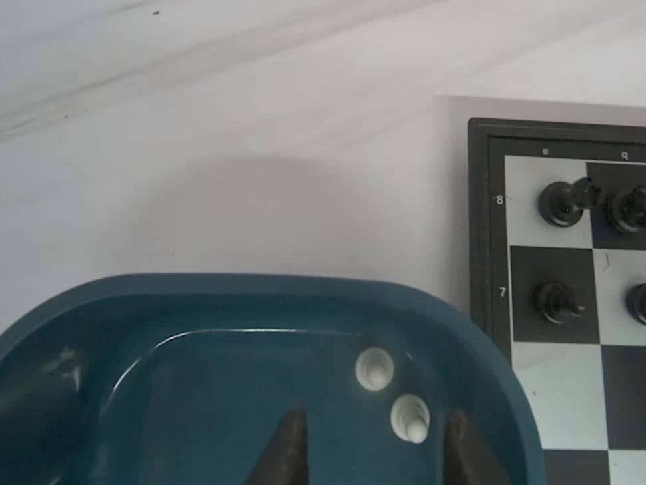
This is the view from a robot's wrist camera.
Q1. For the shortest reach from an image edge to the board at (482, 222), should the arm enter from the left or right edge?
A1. Right

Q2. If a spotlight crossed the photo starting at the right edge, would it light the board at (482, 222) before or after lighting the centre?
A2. Before

